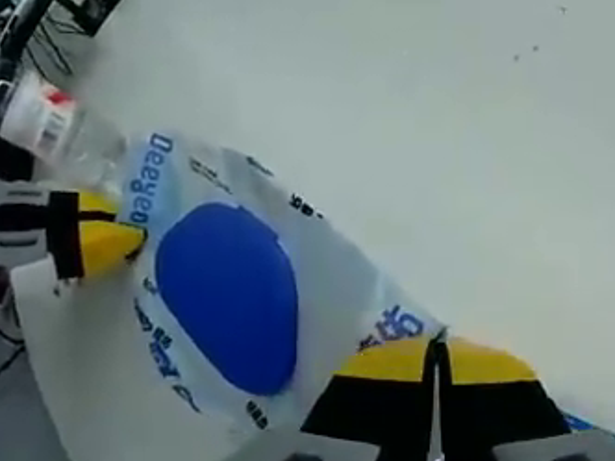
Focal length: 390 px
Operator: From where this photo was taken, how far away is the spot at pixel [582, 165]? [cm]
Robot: Looks like 12.3 cm.
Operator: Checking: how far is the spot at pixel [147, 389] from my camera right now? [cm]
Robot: Roughly 22.7 cm.
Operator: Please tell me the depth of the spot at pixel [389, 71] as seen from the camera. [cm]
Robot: The spot at pixel [389, 71] sits about 18.4 cm away.
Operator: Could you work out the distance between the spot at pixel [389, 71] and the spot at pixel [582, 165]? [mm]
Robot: My estimate is 107 mm.
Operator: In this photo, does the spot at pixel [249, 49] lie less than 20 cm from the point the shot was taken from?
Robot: no
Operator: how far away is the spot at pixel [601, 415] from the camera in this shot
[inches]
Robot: It's roughly 3.9 in from the lens.
